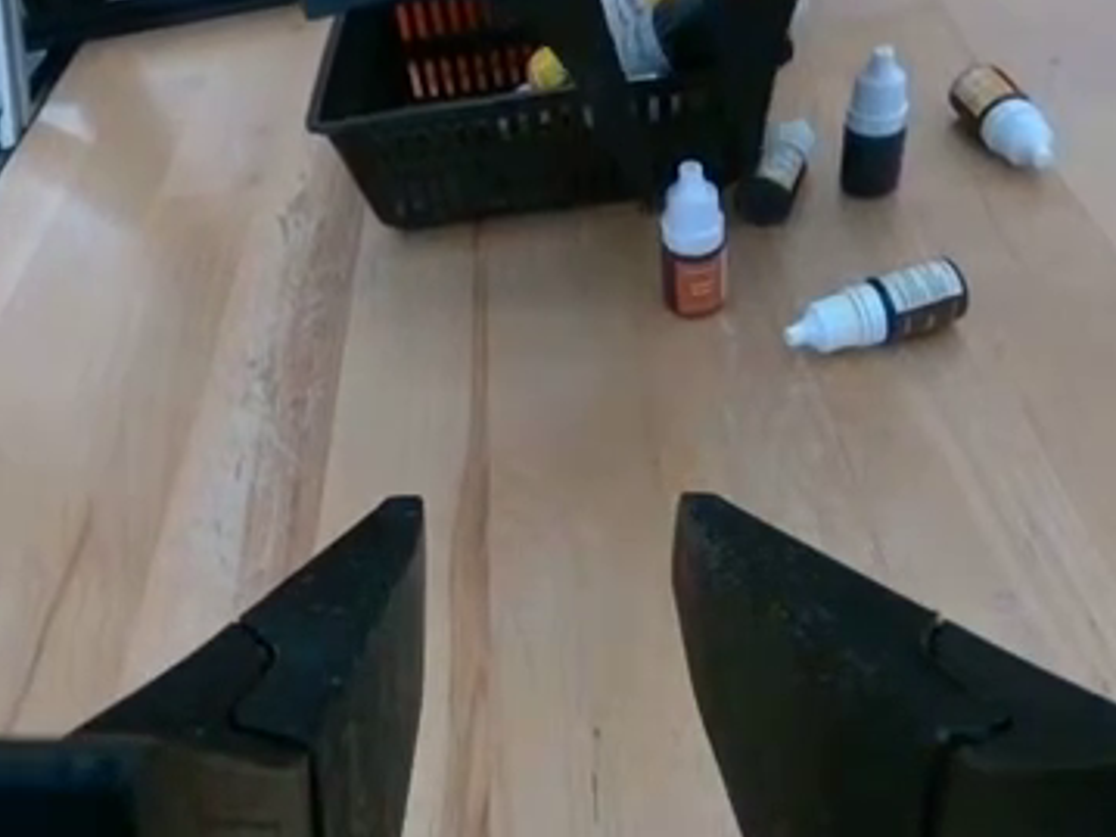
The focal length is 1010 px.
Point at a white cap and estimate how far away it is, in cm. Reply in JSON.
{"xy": [688, 222], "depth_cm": 29.1}
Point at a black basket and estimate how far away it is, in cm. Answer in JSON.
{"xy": [461, 144], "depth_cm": 33.9}
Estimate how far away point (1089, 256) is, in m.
0.300
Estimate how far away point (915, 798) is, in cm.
6.1
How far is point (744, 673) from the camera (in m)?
0.086
